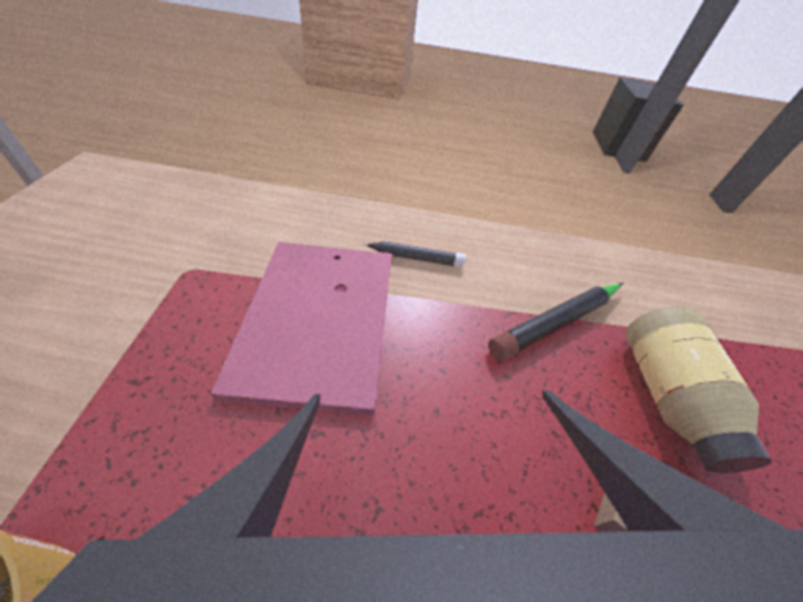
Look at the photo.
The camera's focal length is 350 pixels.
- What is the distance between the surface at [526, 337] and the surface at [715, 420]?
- ~0.110 m.
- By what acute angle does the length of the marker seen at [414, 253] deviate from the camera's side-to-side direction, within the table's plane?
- ~8 deg.
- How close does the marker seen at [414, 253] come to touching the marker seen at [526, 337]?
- ~0.073 m.
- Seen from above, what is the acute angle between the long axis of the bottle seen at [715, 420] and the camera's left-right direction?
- ~87 deg.
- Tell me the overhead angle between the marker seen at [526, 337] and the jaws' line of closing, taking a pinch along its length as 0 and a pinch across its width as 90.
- ~30 deg.
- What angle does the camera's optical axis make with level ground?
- ~49 deg.
